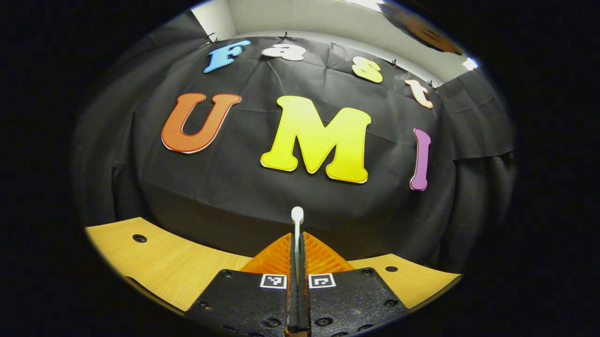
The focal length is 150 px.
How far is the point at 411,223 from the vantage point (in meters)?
0.44

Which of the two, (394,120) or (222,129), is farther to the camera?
(394,120)

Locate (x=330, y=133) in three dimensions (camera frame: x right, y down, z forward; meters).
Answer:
(0.101, -0.138, 0.452)

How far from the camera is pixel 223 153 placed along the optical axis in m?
0.40

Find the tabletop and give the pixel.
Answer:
[164, 262]

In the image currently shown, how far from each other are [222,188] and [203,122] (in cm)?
26.5

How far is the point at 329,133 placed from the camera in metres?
0.45

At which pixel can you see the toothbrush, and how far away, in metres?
[297, 220], 0.156 metres

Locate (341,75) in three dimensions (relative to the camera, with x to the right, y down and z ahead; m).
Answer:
(0.189, -0.488, 0.513)

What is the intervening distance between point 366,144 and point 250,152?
1.248ft

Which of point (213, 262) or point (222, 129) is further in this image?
point (222, 129)

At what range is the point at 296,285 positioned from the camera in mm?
63

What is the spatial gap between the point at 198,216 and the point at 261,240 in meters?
0.20

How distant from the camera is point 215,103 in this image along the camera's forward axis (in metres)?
0.42

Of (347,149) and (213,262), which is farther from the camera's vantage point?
(347,149)

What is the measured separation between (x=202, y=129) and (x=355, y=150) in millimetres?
505

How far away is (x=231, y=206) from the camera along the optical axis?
363mm

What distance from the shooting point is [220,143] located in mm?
401

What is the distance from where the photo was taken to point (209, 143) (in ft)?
1.29
